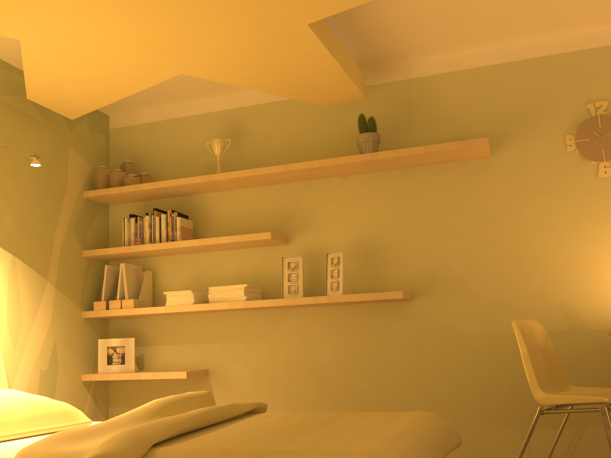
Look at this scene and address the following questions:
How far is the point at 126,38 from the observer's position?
3.09m

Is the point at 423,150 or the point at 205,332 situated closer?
the point at 423,150

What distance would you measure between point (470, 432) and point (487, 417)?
0.13 metres

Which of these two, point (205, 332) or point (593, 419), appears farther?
point (205, 332)

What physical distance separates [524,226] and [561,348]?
27.4 inches

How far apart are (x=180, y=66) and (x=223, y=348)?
182cm

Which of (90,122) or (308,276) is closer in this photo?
(308,276)

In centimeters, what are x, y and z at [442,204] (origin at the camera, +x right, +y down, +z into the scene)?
(81, -15, 398)

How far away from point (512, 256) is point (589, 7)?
1387mm

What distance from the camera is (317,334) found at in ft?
13.4

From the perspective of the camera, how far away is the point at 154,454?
1.92 meters

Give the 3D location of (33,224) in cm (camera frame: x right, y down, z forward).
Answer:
(-162, -3, 392)

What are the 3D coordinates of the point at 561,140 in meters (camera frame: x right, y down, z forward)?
(1.45, -0.50, 3.83)

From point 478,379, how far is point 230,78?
2163 millimetres

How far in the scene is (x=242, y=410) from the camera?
2757 mm

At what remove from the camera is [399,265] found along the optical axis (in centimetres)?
400

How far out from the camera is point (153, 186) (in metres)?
4.26

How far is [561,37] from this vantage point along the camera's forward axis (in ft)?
12.8

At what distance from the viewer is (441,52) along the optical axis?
4030 mm

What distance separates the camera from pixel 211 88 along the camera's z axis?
14.4ft

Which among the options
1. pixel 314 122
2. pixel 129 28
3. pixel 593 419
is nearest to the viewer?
pixel 129 28

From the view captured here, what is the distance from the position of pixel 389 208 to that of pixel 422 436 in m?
2.02

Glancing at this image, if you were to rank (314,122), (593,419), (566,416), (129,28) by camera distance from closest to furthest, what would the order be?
(129,28), (566,416), (593,419), (314,122)
